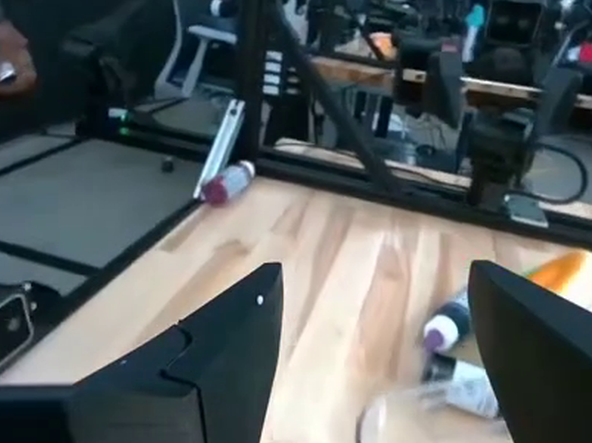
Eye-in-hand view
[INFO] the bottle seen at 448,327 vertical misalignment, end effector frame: 19 cm down
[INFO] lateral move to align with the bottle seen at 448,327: 8 cm right
